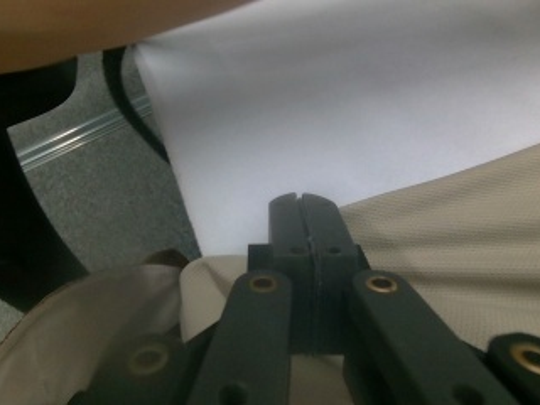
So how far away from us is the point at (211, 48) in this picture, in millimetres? ~182 mm.
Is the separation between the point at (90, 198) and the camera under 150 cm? Yes.
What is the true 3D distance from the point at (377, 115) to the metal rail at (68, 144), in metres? ~1.238 m.
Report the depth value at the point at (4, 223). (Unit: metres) ~0.215 m.
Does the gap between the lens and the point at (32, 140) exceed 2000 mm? No.
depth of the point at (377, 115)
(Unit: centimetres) ~14.9 cm.
